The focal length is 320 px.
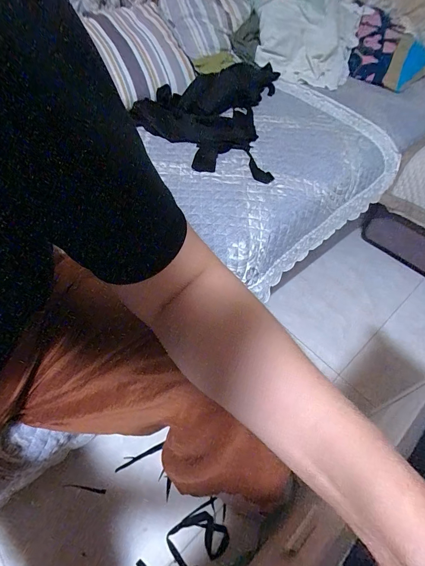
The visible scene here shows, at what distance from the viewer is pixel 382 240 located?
108.9 centimetres

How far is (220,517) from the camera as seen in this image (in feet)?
2.109

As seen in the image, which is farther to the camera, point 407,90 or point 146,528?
point 407,90

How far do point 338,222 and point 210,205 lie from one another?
0.379m

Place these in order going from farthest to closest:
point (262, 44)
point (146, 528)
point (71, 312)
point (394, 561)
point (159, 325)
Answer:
1. point (262, 44)
2. point (146, 528)
3. point (71, 312)
4. point (159, 325)
5. point (394, 561)

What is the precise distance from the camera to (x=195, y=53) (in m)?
0.990

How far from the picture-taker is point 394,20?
1.073 metres

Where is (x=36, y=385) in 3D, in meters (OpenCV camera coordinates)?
(-0.225, 0.131, 0.404)

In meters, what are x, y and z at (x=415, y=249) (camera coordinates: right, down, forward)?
(0.657, -0.107, 1.026)

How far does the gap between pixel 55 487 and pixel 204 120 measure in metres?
0.877

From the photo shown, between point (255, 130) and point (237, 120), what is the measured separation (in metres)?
0.057

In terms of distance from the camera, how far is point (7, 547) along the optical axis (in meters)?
0.589

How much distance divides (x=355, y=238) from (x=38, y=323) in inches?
42.44

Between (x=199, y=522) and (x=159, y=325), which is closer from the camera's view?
(x=159, y=325)

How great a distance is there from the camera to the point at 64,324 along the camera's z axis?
380 millimetres

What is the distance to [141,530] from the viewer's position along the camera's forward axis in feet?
2.068

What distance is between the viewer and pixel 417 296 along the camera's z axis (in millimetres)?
1031

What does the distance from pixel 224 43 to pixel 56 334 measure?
3.374 ft

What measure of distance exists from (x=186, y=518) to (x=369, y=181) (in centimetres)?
88.7

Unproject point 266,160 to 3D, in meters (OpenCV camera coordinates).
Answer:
(0.121, -0.274, 0.708)

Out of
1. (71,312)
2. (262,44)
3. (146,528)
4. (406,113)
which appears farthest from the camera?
(406,113)

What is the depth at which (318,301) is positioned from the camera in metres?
1.020
